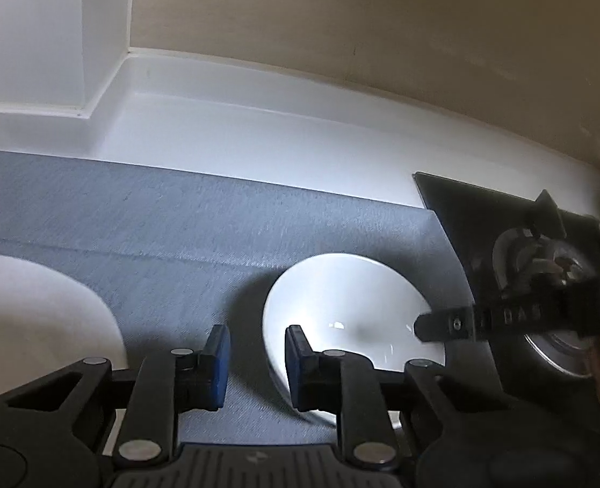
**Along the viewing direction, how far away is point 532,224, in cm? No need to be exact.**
45 centimeters.

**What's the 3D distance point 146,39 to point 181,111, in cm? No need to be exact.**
10 centimeters.

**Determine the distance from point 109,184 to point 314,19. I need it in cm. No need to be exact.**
29 centimeters.

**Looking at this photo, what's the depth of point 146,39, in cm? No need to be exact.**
40 centimeters.

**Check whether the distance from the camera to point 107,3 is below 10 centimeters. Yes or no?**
No.

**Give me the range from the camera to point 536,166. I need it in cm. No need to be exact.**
57 centimeters.

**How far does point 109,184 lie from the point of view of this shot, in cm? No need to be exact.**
32 centimeters.

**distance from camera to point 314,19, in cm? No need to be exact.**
41 centimeters.

